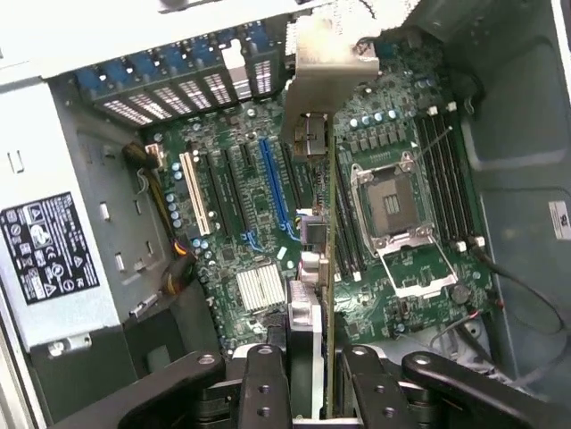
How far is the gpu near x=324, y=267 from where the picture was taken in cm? 13.6 cm
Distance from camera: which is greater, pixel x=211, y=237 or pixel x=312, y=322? pixel x=211, y=237
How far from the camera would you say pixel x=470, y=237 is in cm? 36.4 cm
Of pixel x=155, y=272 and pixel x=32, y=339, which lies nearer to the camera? pixel x=32, y=339
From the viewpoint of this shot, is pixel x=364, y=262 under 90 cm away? yep
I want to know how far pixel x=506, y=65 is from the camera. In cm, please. 28.8 cm
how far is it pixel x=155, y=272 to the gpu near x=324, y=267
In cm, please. 22.1 cm
